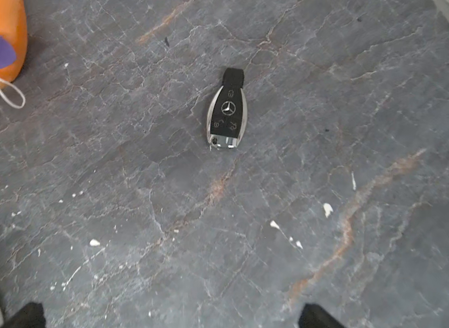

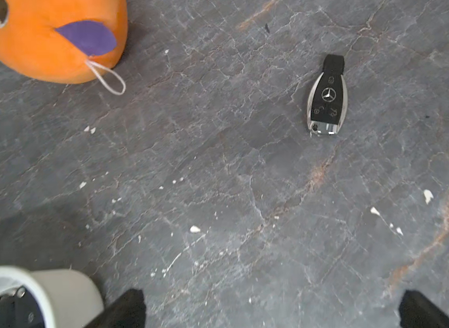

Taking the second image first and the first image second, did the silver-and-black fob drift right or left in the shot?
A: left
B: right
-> A: left
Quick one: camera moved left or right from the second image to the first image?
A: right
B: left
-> A: right
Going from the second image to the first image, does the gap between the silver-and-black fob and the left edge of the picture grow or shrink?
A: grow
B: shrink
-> B: shrink
